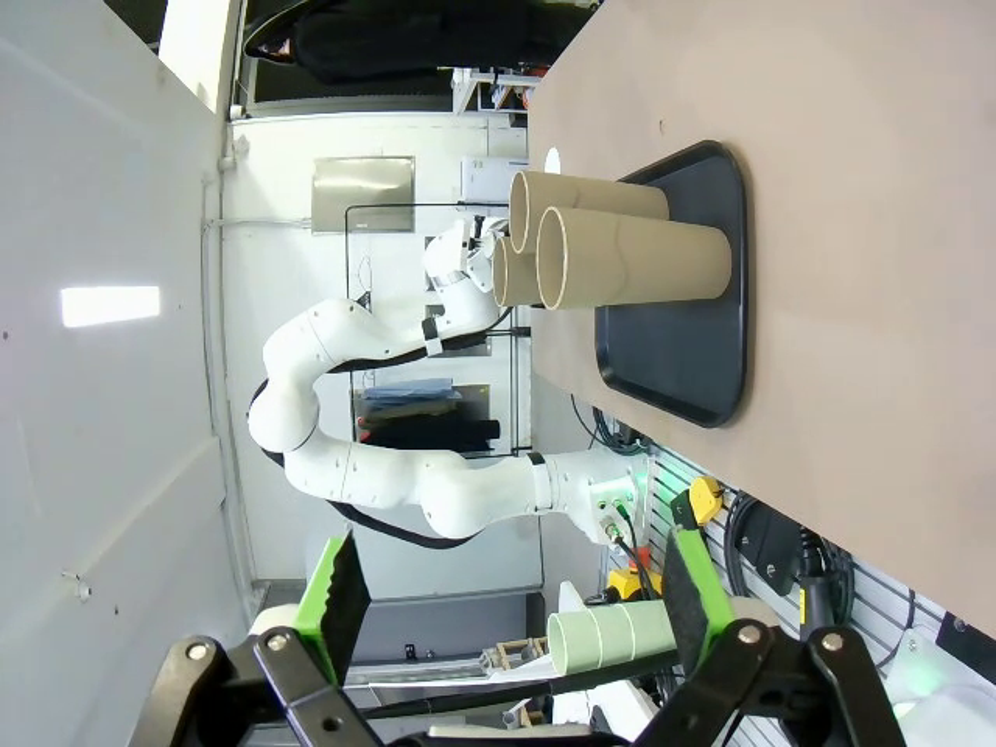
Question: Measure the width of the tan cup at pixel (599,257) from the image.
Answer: 7.0 cm

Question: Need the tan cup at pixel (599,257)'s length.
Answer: 17.2 cm

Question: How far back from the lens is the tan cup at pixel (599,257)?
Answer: 42.4 cm

